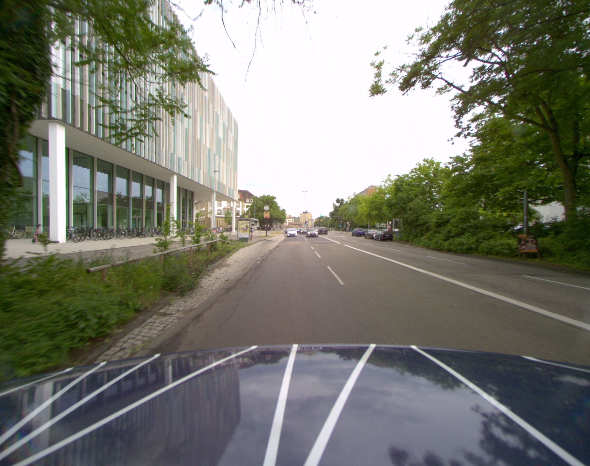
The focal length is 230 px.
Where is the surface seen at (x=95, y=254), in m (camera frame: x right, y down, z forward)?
(-10.50, 1.11, 12.15)

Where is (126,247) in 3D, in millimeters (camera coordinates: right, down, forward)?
(-11398, 978, 15618)

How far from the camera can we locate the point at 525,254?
10762 mm

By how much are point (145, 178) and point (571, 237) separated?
124ft

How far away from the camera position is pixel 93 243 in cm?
1675

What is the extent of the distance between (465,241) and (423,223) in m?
7.04

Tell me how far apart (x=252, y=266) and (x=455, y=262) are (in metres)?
9.94

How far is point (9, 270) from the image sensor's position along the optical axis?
3504mm

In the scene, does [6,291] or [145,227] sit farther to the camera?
[145,227]

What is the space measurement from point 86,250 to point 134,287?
11853mm

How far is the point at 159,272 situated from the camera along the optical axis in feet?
18.8

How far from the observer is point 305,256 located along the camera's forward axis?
13764 mm

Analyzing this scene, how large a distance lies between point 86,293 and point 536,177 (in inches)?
828

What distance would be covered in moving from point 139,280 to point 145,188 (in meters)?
30.2

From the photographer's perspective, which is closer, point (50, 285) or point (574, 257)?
point (50, 285)

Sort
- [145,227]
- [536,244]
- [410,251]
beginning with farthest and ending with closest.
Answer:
[145,227] > [410,251] > [536,244]

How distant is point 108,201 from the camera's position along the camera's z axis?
80.0 ft

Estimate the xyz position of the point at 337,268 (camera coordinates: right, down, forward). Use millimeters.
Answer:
(1708, 1440, 9268)

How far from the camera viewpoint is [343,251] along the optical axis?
15805 millimetres

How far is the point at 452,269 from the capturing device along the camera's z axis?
9199mm

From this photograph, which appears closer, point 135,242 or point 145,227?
point 135,242

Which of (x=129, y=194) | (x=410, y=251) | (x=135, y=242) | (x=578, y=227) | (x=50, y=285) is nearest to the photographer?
(x=50, y=285)

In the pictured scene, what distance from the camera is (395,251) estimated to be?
56.4 ft
